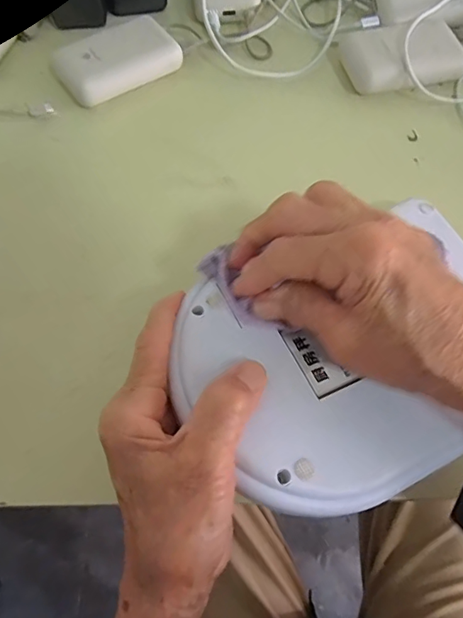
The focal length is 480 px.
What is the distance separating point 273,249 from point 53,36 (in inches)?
14.79

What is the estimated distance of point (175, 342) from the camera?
9.83 inches

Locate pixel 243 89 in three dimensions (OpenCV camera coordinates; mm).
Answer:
(10, -196, 423)

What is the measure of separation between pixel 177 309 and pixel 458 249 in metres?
0.200

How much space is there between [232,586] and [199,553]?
30.4 centimetres

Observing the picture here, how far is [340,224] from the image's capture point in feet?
0.735

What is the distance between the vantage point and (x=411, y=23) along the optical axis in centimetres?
42.5

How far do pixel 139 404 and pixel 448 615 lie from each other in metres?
0.399

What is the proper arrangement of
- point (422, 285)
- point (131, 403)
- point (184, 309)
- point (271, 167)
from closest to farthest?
point (422, 285) → point (131, 403) → point (184, 309) → point (271, 167)

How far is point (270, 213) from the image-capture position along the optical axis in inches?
9.60

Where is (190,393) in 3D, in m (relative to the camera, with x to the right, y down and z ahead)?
(-0.020, 0.042, 0.238)

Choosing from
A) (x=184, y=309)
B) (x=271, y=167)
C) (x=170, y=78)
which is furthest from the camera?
(x=170, y=78)

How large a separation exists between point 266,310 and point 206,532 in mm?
111

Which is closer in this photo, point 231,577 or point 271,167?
point 271,167

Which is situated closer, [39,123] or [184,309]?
[184,309]

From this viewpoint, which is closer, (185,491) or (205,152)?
(185,491)

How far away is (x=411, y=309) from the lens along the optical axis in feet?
0.654

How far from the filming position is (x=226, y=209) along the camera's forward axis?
0.365m

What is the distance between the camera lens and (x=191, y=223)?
357mm

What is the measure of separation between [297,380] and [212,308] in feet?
0.199

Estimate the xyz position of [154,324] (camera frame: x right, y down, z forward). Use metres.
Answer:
(-0.041, 0.008, 0.254)

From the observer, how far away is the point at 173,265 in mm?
343

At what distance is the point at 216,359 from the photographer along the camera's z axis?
0.809 ft
